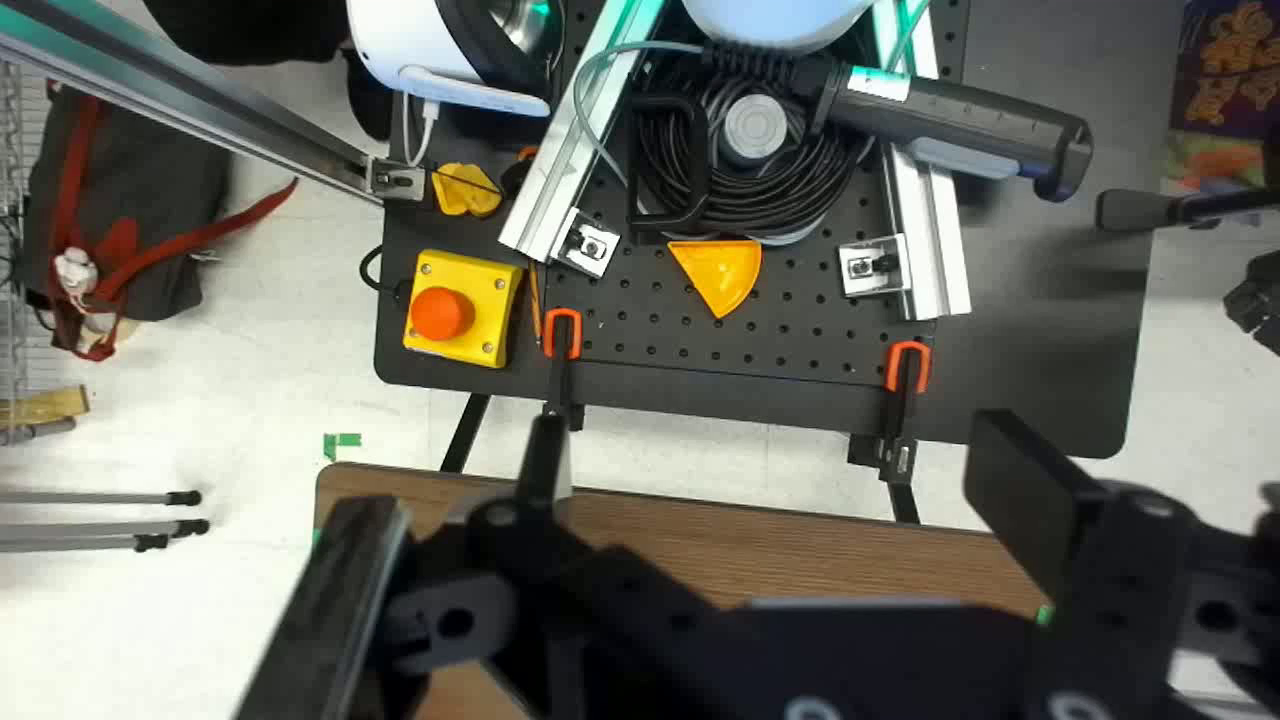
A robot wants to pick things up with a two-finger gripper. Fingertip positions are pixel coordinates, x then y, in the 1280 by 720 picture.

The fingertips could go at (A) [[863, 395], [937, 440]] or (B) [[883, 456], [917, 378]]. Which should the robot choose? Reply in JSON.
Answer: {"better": "A", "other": "too_narrow"}

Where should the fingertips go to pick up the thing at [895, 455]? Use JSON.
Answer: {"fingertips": [[873, 409], [925, 415]]}

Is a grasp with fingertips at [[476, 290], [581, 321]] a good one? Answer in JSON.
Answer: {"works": false, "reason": "finger_hits_object"}

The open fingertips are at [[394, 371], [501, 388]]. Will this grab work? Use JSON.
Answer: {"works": false, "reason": "misses"}

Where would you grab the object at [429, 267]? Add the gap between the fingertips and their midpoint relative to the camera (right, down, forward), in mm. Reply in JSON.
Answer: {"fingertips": [[408, 296], [515, 319]], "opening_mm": 90, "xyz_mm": [-147, -45, 595]}

